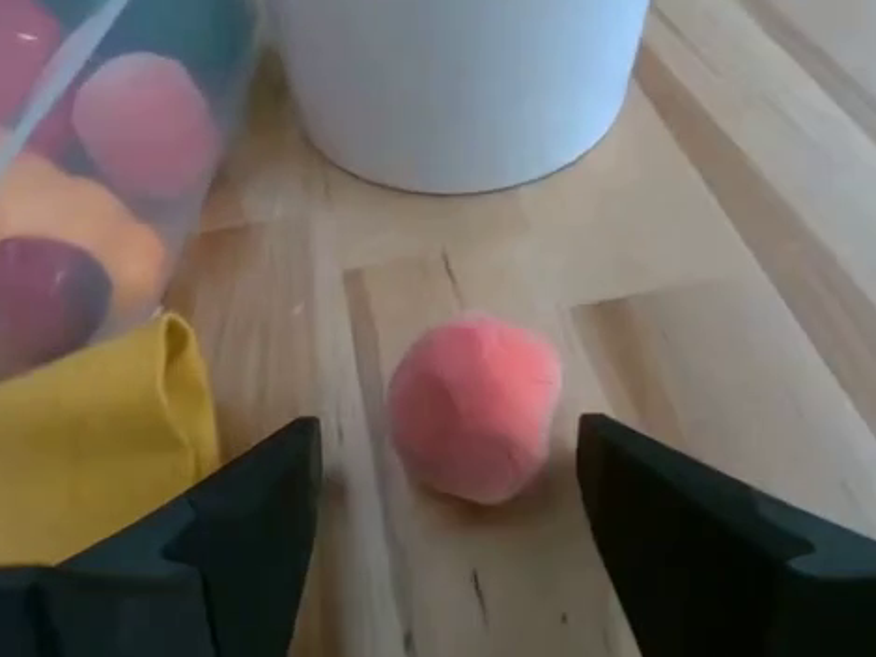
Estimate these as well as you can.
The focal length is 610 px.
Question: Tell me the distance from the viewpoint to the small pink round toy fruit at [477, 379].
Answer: The camera is 4 in from the small pink round toy fruit at [477, 379].

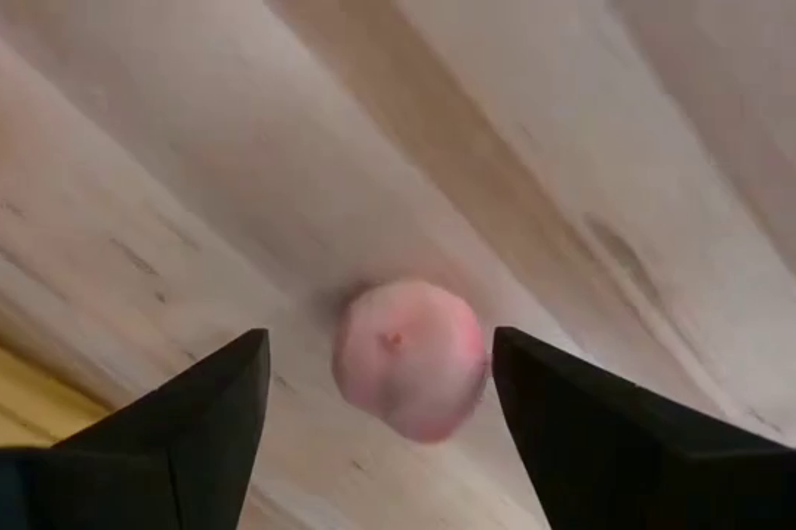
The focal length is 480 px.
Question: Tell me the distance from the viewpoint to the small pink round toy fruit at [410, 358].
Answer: The camera is 4 in from the small pink round toy fruit at [410, 358].

